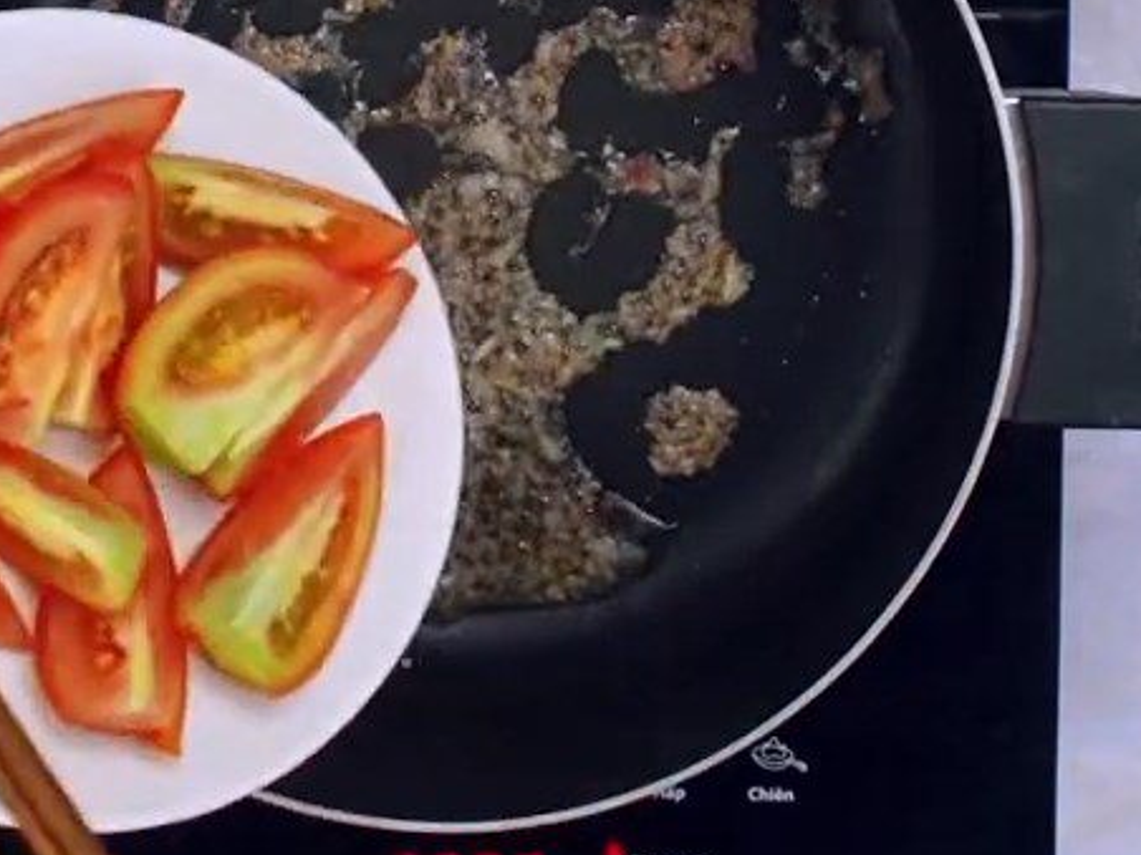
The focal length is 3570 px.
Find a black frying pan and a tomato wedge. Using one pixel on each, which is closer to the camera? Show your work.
Black frying pan: pixel (841, 281), depth ≈ 92.3 cm
Tomato wedge: pixel (122, 641), depth ≈ 81.8 cm
Depths: 81.8 < 92.3
Closer to the camera: tomato wedge
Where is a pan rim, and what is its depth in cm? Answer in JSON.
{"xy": [975, 41], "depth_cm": 84.3}
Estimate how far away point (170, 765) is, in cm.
82.3
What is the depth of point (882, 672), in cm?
89.0
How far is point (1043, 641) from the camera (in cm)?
88.5
